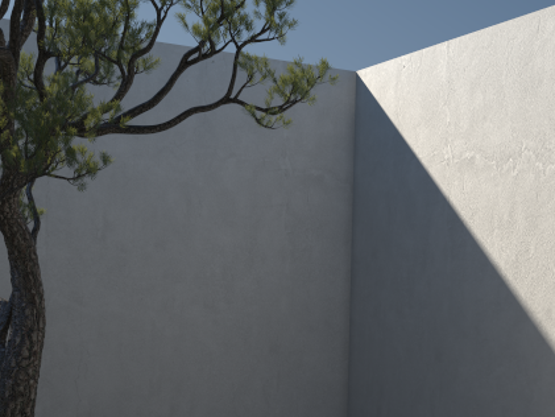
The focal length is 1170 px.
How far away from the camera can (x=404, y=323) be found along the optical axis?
26.8 feet

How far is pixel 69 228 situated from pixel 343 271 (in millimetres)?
2102

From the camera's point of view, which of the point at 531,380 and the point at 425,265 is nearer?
the point at 531,380

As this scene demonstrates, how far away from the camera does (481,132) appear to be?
7473mm

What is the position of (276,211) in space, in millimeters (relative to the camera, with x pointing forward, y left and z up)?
(8672, 6, -27)

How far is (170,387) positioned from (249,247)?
1163mm

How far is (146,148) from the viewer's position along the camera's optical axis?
8278mm

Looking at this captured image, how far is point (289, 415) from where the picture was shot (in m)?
8.60

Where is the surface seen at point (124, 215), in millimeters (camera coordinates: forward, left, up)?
(8176, 1039, -58)

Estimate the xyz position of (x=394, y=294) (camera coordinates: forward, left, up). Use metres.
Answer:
(8.29, -0.84, -0.61)

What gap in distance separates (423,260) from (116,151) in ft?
7.30

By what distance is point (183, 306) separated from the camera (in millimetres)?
8312

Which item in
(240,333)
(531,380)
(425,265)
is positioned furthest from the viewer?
(240,333)

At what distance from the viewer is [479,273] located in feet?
24.2

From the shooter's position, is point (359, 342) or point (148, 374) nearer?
point (148, 374)

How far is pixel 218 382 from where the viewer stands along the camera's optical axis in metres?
8.38

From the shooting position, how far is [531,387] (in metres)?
6.80

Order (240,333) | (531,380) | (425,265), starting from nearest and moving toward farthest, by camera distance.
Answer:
(531,380) → (425,265) → (240,333)

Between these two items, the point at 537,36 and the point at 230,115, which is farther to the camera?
the point at 230,115

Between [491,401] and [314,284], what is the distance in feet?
6.65

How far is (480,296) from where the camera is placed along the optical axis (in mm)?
7347

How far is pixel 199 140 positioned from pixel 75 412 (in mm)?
2084

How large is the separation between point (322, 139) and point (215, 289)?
142 centimetres
